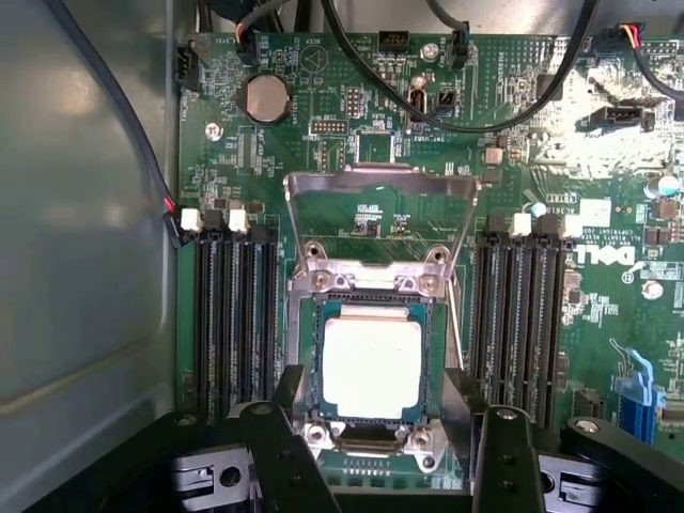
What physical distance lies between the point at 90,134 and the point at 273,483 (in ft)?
0.400

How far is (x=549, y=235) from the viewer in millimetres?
171

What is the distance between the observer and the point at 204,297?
191mm

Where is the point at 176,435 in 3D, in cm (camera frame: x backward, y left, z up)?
(-9.4, 3.7, -3.9)

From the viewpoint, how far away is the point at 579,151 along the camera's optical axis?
0.595ft

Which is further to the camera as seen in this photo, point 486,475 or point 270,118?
point 270,118

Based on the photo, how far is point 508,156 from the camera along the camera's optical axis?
0.184 meters

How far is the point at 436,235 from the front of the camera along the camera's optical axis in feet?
0.615

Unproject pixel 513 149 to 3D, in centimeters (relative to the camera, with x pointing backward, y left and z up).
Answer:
(-18.3, -7.5, 4.9)

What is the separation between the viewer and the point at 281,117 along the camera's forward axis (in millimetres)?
185

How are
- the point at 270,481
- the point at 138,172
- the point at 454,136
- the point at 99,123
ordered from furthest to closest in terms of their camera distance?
the point at 454,136
the point at 138,172
the point at 99,123
the point at 270,481

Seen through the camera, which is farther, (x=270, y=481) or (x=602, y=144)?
(x=602, y=144)

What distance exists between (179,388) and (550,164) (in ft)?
0.651

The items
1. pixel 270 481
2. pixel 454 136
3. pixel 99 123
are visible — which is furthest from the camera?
pixel 454 136

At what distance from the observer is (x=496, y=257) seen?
0.602 feet

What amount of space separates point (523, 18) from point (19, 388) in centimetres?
23.8

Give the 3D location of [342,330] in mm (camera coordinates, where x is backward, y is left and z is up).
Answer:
(-184, 0, -30)

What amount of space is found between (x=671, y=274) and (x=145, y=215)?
0.227 meters

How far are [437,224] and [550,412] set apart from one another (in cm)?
9.8

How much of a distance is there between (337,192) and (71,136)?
0.334 feet

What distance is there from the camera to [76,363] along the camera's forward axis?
13.3 cm

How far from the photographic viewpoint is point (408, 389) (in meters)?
0.184
